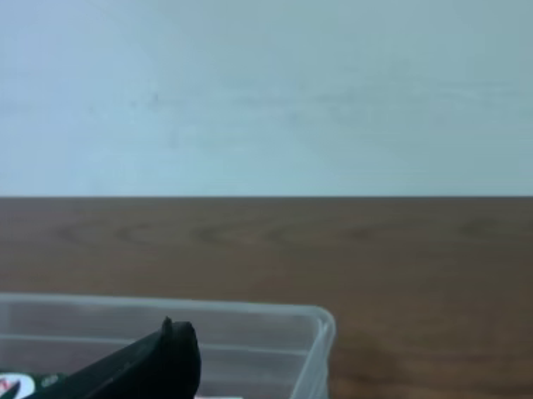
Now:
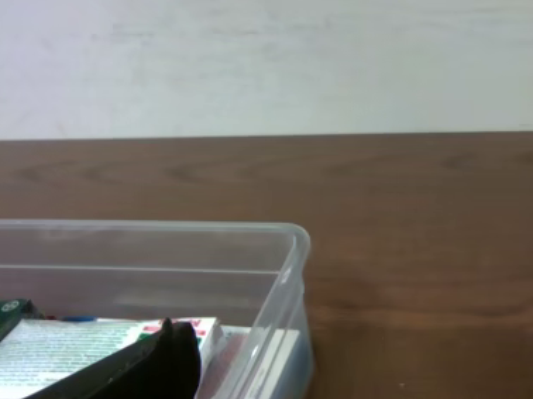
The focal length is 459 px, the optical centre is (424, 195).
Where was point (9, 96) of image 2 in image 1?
[46, 157]
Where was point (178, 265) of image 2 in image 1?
[206, 342]
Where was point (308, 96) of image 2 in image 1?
[328, 161]
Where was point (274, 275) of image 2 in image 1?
[299, 356]
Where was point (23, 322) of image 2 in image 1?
hidden
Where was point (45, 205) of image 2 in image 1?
[74, 265]
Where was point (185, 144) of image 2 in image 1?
[208, 204]
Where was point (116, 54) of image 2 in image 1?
[149, 119]
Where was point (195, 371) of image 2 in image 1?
on the gripper
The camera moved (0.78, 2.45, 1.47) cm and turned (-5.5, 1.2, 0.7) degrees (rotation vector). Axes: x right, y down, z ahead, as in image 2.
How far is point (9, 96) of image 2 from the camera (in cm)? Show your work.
Match in image 1: (46, 157)
Lens distortion: too large to triangulate
Depth by eye ≈ 60.9 cm
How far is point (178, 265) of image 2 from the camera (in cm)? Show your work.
Match in image 1: (206, 342)
Lens distortion: small
With the camera's turn undone = (206, 342) rotated by (5.5, -1.2, -0.7) degrees = (201, 299)
Parallax in y = 299 − 265 = 34 px
Pixels from centre = 299 − 195 = 104 px
Depth = (focal length × move down − pixels from centre × move ahead) / parallax = (459 × 2.45 − 104 × 1.47) / 34 = (1124.55 − 152.88) / 34 = 971.67 / 34 = 28.6 cm
